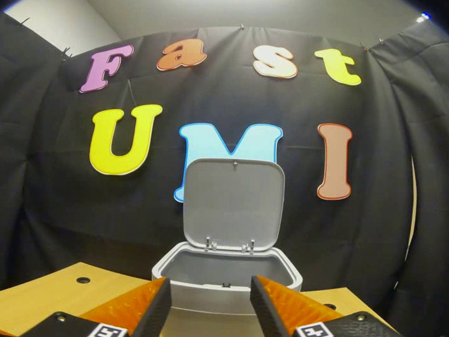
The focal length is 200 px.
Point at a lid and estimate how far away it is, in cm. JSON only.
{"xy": [232, 187], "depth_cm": 37.8}
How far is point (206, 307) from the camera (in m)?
0.22
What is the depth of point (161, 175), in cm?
65.3
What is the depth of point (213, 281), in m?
0.41
